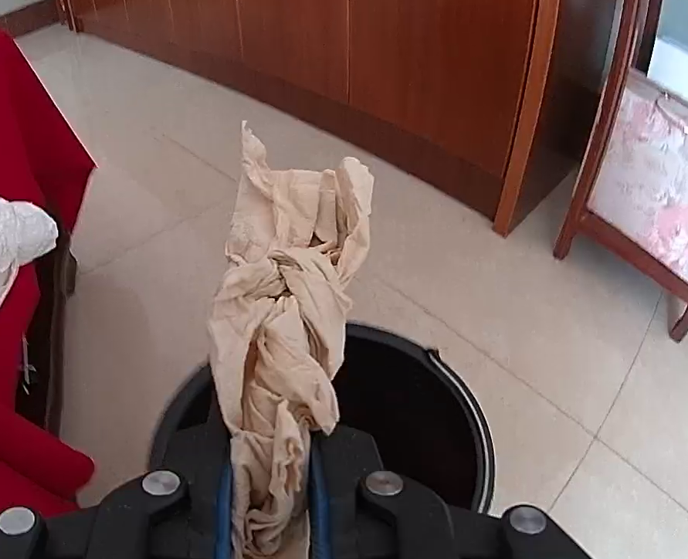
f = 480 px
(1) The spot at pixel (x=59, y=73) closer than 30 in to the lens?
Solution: No
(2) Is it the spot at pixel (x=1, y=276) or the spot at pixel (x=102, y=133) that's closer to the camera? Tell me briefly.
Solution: Pretty sure it's the spot at pixel (x=1, y=276).
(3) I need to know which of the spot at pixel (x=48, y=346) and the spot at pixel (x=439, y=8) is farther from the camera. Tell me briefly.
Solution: The spot at pixel (x=439, y=8) is the more distant one.
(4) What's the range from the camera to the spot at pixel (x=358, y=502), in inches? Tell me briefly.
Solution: 3.2 in or so.
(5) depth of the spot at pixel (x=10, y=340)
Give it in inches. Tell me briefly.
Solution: The camera is 14.9 in from the spot at pixel (x=10, y=340).
